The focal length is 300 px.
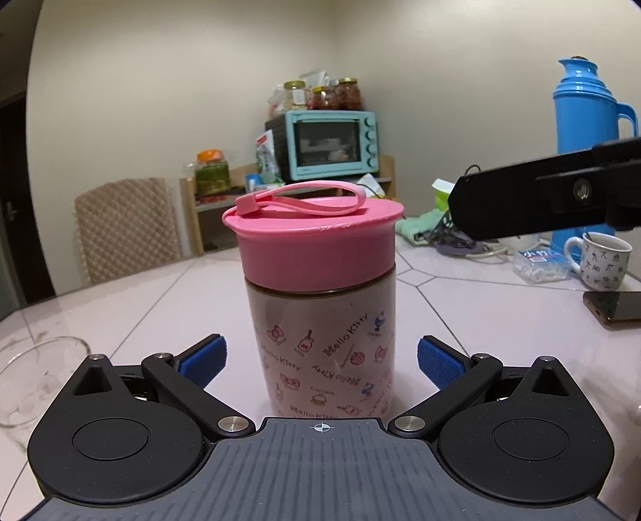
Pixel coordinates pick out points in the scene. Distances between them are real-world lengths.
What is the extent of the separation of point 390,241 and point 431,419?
0.299 ft

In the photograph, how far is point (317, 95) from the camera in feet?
3.687

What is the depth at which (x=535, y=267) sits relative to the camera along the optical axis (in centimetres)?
32.2

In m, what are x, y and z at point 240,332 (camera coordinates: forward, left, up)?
(0.300, 0.083, -0.071)

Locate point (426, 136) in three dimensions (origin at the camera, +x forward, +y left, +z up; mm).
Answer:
(1054, -417, 502)

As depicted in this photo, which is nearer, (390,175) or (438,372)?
(438,372)

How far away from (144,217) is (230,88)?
683 mm

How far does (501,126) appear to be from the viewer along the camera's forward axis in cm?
77.2

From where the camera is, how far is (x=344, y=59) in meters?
1.270

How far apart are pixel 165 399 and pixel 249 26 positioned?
1.590 m

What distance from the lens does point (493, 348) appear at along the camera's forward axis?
0.755 ft

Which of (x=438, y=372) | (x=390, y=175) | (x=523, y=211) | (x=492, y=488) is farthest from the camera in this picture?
(x=390, y=175)

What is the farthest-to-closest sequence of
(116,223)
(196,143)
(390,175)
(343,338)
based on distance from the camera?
(390,175) → (196,143) → (116,223) → (343,338)

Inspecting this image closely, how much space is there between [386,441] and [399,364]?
0.625 ft

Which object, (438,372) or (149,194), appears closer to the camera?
(438,372)

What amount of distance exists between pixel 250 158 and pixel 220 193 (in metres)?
0.291

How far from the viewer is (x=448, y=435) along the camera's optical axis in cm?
5.3

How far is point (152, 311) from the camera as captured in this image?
13.85 inches

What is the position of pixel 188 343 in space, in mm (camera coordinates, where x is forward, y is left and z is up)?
(282, 136, -82)

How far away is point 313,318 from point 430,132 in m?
1.130

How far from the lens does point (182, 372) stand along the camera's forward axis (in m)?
0.093

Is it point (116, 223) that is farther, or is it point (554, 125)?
point (116, 223)

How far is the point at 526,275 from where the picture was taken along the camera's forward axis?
335 mm
